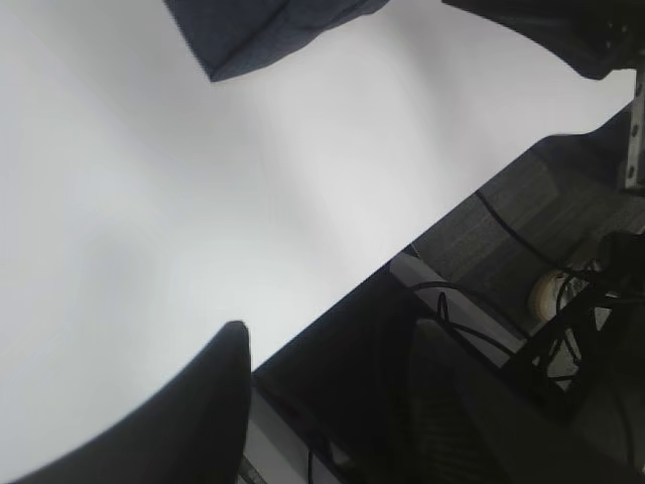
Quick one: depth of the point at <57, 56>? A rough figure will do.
About 291 millimetres.

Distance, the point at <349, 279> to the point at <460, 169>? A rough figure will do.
About 128 millimetres.

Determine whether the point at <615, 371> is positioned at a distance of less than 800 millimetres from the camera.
Yes.

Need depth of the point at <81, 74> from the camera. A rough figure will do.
About 296 millimetres.

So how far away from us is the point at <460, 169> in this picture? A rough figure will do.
About 402 millimetres.

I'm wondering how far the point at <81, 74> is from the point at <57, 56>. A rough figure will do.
About 15 millimetres.

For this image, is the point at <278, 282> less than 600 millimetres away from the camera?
Yes.

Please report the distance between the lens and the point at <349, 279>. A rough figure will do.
About 374 millimetres.

